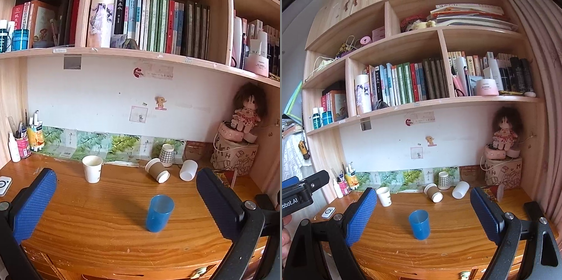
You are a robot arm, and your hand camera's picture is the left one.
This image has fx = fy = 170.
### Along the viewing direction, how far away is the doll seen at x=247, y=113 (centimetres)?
It's 60.4 cm away.

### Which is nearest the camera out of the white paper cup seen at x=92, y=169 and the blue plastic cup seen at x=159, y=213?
The blue plastic cup is closer.

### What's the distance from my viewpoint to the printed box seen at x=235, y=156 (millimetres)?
About 616 mm.

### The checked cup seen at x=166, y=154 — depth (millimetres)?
Somewhere near 710 mm.

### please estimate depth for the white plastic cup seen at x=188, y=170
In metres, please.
I'd estimate 0.621 m.

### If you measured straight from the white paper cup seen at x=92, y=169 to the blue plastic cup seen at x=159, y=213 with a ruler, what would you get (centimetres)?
Roughly 28.4 cm in a straight line.

